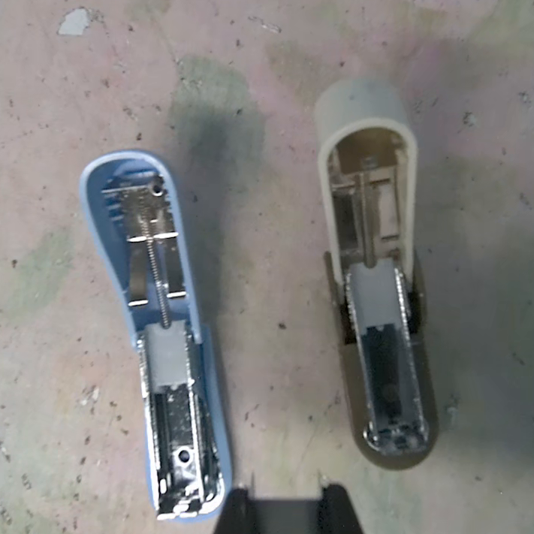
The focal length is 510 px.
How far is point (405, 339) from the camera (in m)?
0.151
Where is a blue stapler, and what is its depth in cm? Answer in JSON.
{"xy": [130, 191], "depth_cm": 15.1}
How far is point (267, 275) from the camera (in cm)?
17.5
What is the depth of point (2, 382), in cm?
18.0
